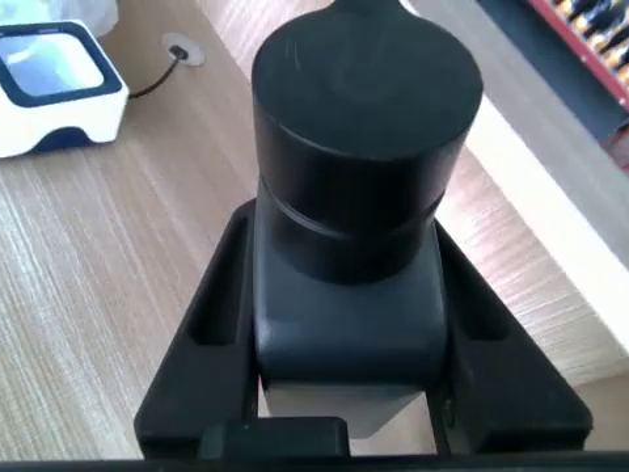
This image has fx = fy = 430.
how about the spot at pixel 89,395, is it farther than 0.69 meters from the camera No.
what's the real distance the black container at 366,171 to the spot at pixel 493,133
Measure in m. 0.245 meters.
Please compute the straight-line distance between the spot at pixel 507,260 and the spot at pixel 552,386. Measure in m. 0.388 meters.
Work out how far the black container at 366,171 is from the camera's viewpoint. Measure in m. 0.058 meters.
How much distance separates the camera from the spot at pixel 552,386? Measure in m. 0.075 meters.
